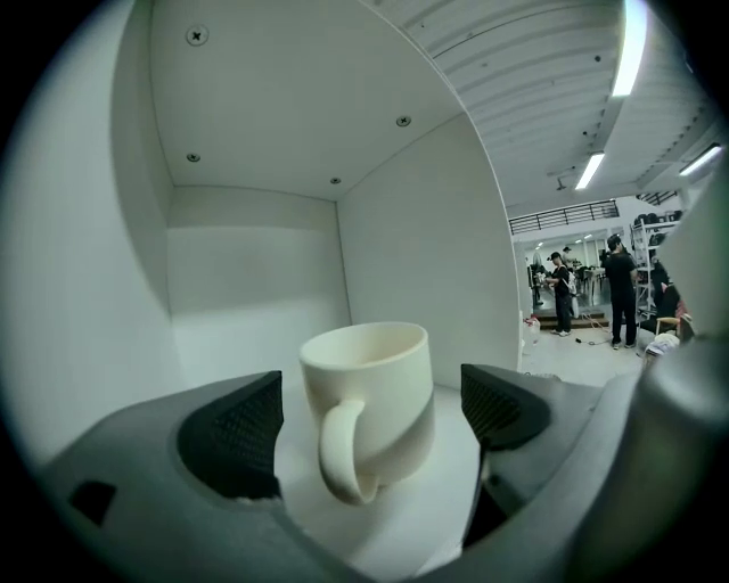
camera-nearest of point (387, 408) and point (295, 142): Point (387, 408)
point (278, 227) z-depth: 8.9 inches
point (448, 378) depth value: 6.6 inches
depth at point (394, 219): 8.0 inches
